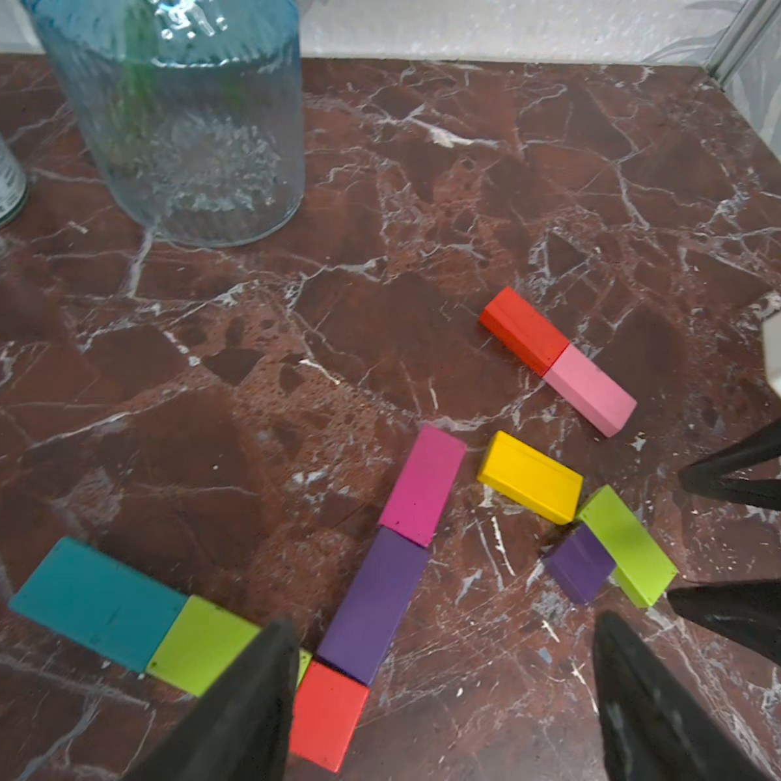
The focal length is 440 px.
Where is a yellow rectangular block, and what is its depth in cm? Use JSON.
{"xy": [546, 486], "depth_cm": 26.1}
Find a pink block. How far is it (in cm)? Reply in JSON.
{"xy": [420, 494], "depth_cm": 23.9}
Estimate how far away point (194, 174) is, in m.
0.238
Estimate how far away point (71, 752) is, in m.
0.174
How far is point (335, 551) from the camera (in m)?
0.230
